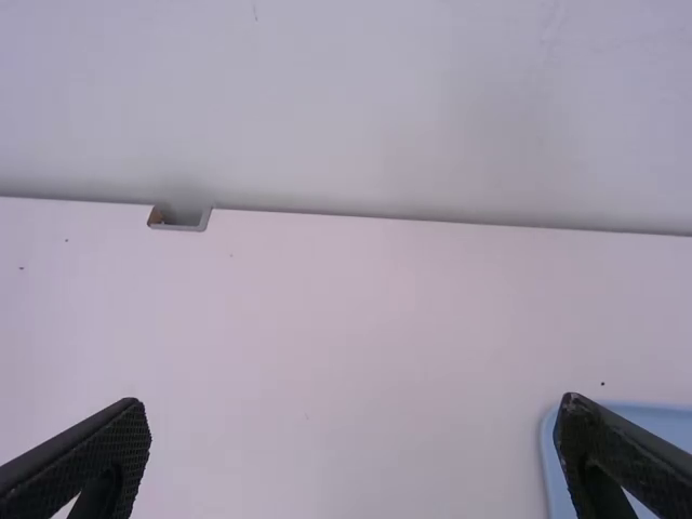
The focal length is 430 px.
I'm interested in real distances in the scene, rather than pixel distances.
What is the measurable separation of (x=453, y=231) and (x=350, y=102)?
17.1 centimetres

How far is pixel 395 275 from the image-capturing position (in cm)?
41.5

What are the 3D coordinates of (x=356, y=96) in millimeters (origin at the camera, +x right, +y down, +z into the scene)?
(7, -141, 355)

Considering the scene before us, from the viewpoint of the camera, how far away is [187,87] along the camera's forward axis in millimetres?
363

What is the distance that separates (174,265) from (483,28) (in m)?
0.34

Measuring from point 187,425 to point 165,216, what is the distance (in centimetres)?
27.0

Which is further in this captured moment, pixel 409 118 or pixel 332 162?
pixel 332 162

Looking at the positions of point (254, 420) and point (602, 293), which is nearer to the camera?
point (254, 420)

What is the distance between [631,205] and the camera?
42.8 cm

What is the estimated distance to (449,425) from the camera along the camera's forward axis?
1.113ft

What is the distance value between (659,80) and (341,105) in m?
0.24

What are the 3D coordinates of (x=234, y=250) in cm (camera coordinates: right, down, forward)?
(-11.5, -1.4, 43.3)

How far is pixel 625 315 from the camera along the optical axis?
1.278ft

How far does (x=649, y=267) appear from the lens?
0.42 metres

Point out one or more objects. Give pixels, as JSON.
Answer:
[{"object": "blue tray", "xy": [553, 465]}]

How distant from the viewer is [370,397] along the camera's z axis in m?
0.35

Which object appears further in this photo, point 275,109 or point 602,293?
point 602,293

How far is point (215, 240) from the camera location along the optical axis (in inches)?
17.31
